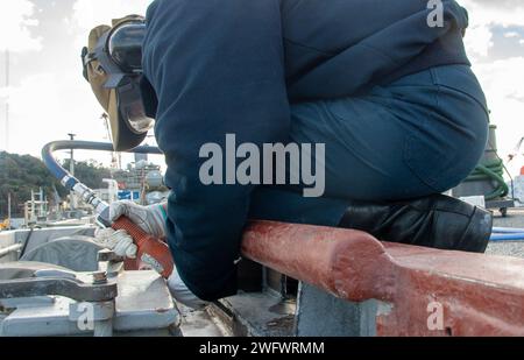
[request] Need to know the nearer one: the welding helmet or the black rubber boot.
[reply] black rubber boot
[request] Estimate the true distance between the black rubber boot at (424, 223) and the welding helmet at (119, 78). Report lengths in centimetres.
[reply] 73
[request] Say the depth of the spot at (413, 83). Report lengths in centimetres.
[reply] 122
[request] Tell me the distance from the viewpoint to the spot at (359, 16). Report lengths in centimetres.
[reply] 121
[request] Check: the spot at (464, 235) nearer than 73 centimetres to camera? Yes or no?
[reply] no
